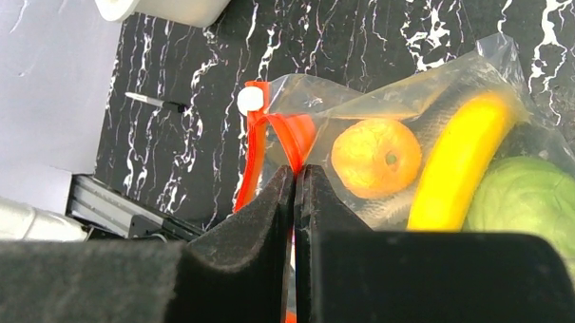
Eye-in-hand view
fingertips nearer the orange fruit or the yellow banana at (486,117) - The orange fruit
